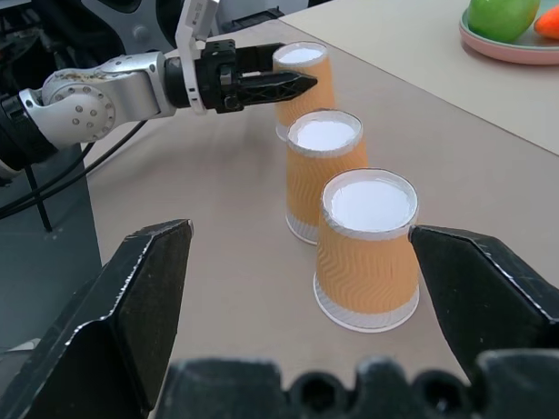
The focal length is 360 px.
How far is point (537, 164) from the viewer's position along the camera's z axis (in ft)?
1.042

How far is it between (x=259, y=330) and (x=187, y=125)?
0.975 ft

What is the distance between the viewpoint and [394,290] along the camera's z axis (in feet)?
0.681

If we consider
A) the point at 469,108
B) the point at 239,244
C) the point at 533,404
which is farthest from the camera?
the point at 469,108

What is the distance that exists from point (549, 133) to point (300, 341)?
0.318 meters

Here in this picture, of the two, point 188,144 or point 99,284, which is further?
point 188,144

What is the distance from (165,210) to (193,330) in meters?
0.133

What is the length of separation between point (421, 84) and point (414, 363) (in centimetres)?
35.4

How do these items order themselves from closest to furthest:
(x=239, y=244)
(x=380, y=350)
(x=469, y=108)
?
1. (x=380, y=350)
2. (x=239, y=244)
3. (x=469, y=108)

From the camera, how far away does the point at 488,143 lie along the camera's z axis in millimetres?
349

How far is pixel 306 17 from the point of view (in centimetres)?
70.7

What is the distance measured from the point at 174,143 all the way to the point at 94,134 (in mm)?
103

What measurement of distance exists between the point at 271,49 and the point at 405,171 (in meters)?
0.188

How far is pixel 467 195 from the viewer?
0.301 meters

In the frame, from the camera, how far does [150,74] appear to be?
0.324m

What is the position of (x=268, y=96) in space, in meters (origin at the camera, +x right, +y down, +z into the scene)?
(-0.010, -0.104, 0.331)

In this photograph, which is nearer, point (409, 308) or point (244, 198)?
point (409, 308)

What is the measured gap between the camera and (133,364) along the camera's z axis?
62mm

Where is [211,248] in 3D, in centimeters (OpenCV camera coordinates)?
(-5.6, 3.2, 29.5)

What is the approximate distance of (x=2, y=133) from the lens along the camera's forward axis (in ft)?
0.992

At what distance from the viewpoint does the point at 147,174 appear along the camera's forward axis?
1.247 ft

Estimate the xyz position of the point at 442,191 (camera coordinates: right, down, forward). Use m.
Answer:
(0.140, -0.016, 0.309)

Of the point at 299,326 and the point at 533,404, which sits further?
the point at 299,326
